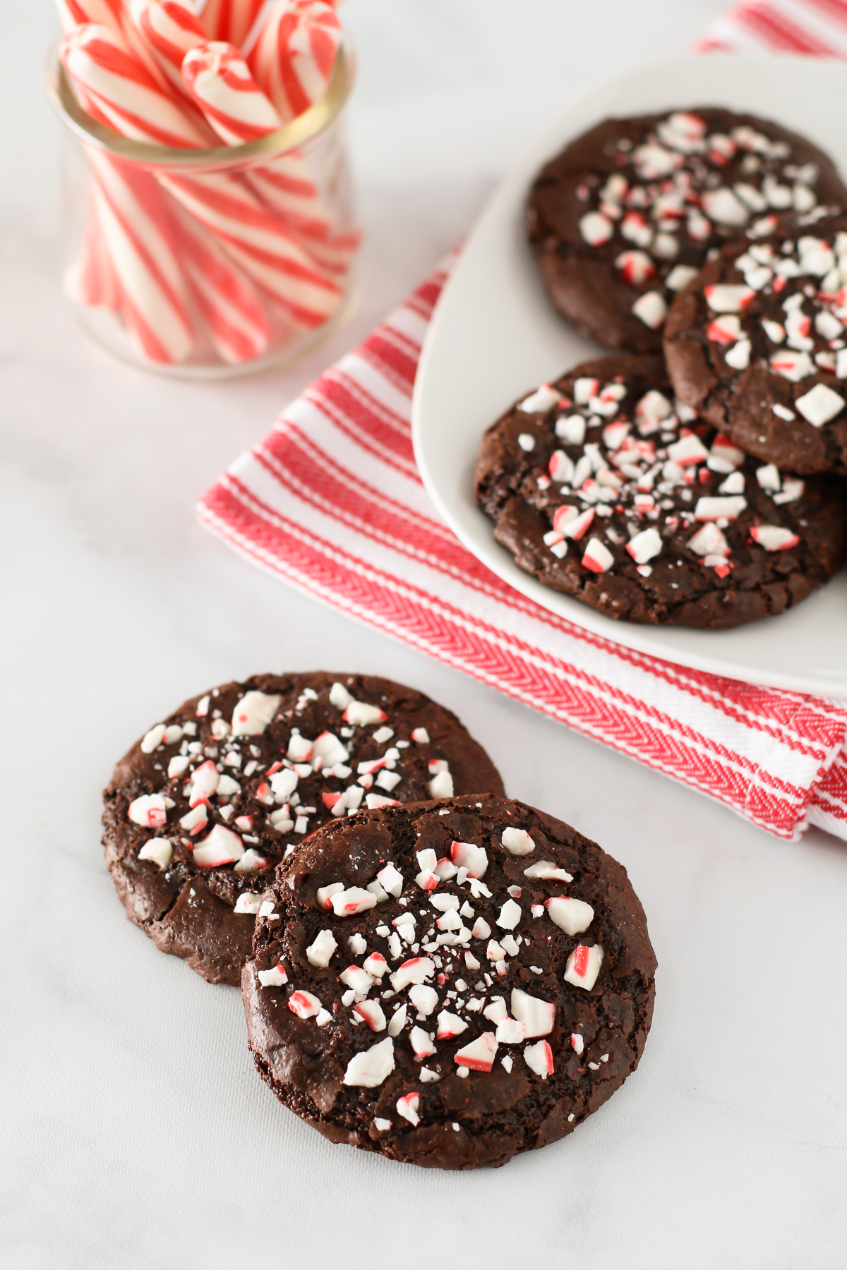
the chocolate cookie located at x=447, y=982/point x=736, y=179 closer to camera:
The chocolate cookie located at x=447, y=982.
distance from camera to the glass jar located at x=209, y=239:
43 cm.
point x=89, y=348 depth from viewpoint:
47 cm.
